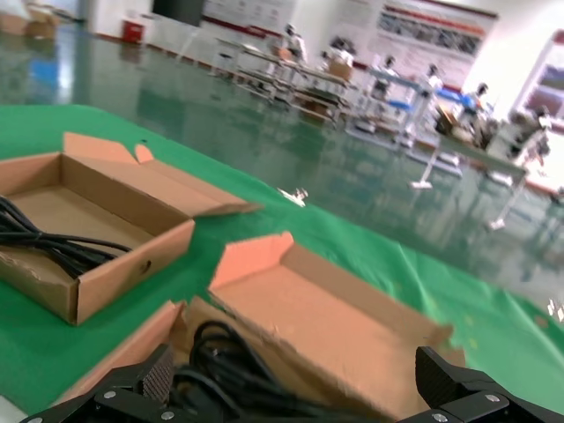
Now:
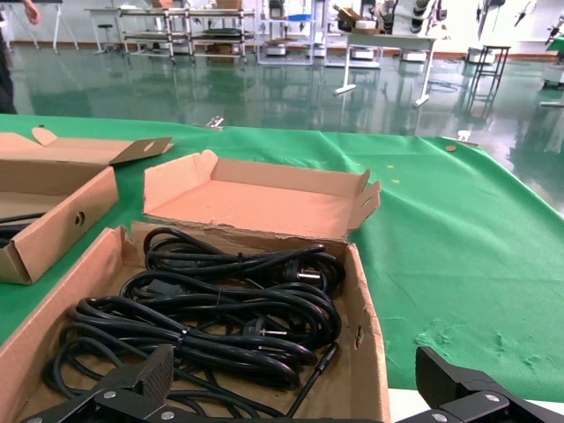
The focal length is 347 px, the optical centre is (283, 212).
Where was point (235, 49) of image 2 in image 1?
[329, 112]
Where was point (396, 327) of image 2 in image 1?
out of view
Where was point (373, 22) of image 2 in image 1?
[470, 134]
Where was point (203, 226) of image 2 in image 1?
[263, 335]
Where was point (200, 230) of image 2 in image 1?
[259, 338]
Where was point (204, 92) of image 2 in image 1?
[286, 138]
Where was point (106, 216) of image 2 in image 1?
[168, 268]
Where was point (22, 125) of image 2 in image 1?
[129, 135]
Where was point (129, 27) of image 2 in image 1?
[245, 63]
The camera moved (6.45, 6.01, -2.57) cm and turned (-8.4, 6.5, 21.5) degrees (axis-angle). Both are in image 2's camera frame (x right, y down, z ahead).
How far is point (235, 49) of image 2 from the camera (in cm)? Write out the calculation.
Same point in image 1: (329, 112)
Lens distortion: small
With the camera's turn undone = (329, 112) rotated by (8.4, -6.5, -21.5) degrees = (240, 52)
Parallax in x = 240 − 235 = 5 px, too small to triangulate
Depth by eye ≈ 431.0 cm
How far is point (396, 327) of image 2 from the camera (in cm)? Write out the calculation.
Same point in image 1: out of view, so can't triangulate
Depth by eye ≈ 30.9 cm
